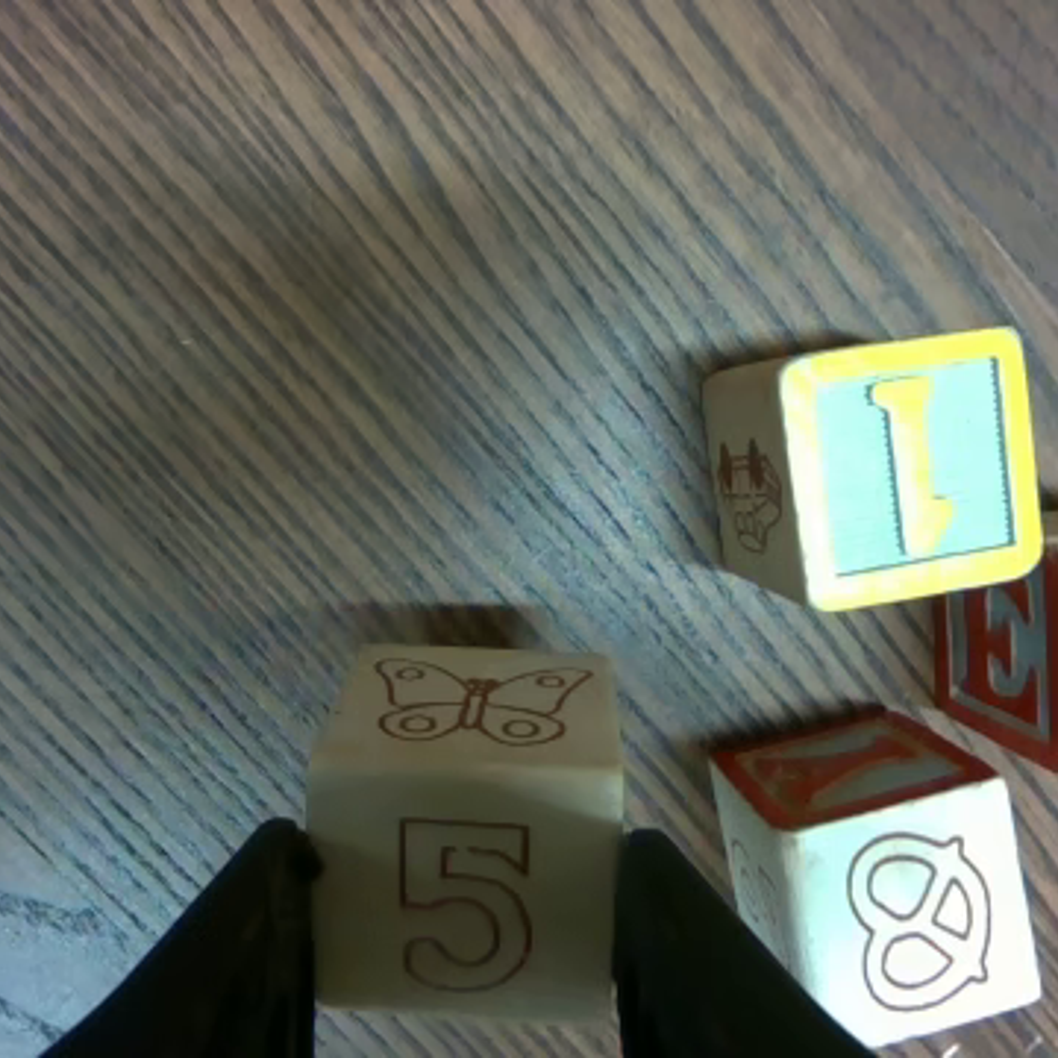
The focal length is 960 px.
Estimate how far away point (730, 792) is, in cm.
13.1
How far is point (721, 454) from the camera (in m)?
0.131
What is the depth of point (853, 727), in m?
0.138
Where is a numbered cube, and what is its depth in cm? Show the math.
Pixel: (462, 809)
Edges: (311, 822), (619, 839)
Apparent size = √((619 − 311)² + (839 − 822)²) = 308 px
Physical size ≈ 2.8 cm
Distance = focal length × physical size / apparent size = 960 × 2.8 / 308 = 8.7 cm
